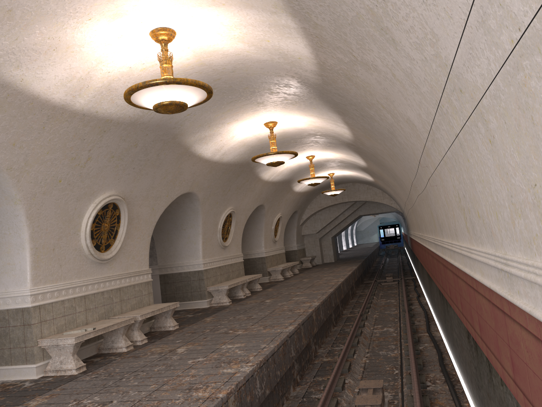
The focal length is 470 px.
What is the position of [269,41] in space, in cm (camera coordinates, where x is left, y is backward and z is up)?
(2, -548, 189)

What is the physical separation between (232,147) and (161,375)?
6.15 metres

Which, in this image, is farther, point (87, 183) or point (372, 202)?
point (372, 202)

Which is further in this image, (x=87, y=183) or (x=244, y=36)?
(x=87, y=183)

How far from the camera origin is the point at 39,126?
233 inches

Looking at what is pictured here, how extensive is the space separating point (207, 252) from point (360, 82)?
8.37 m

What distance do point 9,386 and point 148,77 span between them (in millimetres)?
4485

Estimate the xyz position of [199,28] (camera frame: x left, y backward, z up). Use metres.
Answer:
(0.82, -5.39, 2.01)

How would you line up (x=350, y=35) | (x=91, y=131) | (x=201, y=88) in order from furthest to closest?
(x=91, y=131) → (x=201, y=88) → (x=350, y=35)

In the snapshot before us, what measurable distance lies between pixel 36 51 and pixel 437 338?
920cm

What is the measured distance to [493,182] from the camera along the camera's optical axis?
8.15 ft

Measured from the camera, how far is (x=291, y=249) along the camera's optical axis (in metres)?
23.9

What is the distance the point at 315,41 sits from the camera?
15.7 feet

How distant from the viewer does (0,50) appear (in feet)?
15.4

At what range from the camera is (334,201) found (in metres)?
24.1

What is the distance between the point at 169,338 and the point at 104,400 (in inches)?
128

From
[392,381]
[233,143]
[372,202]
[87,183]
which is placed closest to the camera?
[87,183]

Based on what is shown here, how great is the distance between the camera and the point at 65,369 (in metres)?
6.41

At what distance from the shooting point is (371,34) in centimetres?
344

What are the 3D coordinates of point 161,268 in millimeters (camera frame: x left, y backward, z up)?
(2948, -12598, -1740)

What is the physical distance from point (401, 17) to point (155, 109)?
3391mm

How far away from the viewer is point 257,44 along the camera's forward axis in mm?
5710
